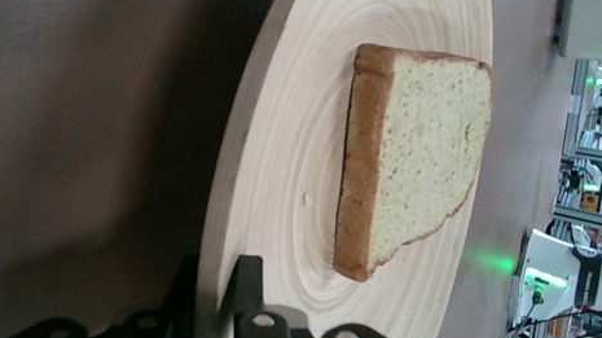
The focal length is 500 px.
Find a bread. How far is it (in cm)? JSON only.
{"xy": [421, 105], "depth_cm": 24.9}
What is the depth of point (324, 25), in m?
0.197
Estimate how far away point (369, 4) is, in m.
0.224
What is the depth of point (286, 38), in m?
0.139
